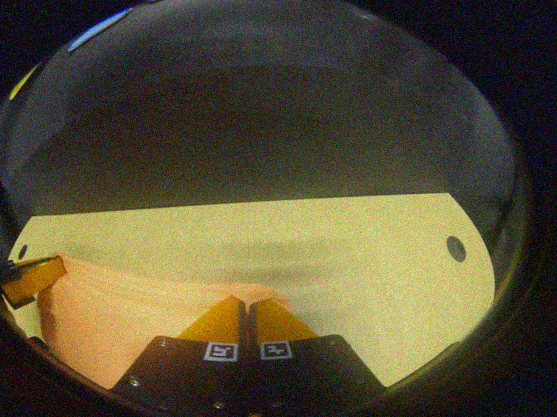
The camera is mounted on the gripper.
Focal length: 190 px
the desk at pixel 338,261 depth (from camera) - 0.206 metres
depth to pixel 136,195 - 0.245 metres
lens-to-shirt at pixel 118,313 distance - 0.122 metres
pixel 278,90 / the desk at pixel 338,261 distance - 0.226 metres
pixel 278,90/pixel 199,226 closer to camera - pixel 278,90
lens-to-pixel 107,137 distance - 0.155 metres
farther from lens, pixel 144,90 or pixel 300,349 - pixel 144,90
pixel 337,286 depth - 0.179 metres
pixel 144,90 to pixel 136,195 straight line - 0.202 metres
